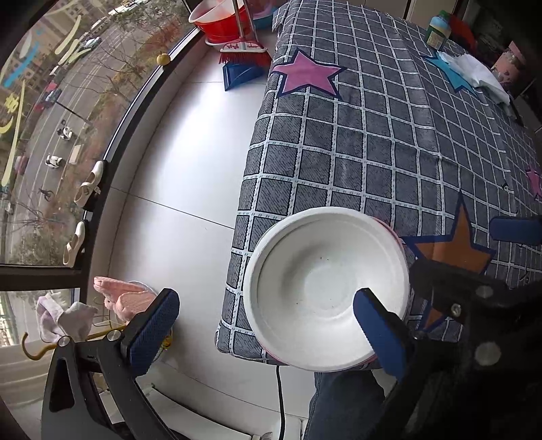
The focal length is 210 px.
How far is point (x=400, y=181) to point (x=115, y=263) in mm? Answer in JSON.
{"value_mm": 1175}
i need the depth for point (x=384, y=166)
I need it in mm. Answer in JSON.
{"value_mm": 214}
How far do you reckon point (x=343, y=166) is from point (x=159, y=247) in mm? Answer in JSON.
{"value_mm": 867}
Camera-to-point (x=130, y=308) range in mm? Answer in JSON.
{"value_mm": 602}
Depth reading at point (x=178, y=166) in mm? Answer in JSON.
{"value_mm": 902}
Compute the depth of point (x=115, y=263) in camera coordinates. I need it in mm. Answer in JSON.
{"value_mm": 860}
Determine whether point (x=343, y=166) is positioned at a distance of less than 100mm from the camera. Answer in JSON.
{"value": false}
